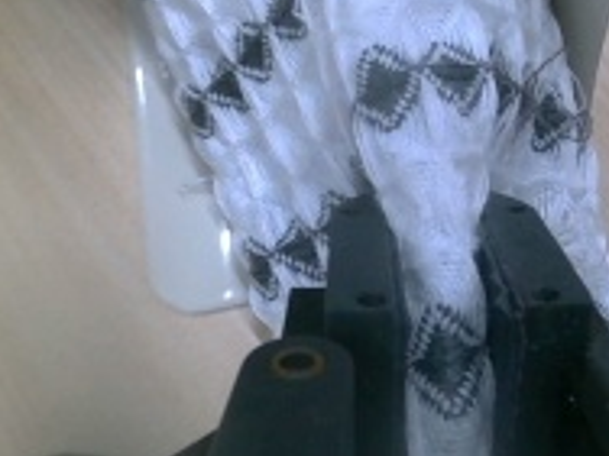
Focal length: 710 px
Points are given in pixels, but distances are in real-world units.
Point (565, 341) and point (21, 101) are 0.129 m apart.
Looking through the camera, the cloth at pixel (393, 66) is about 0.094 m away.
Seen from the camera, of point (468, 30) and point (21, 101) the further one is point (21, 101).
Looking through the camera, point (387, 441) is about 0.079 m away.
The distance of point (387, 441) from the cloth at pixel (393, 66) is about 0.048 m.
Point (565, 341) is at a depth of 0.074 m.
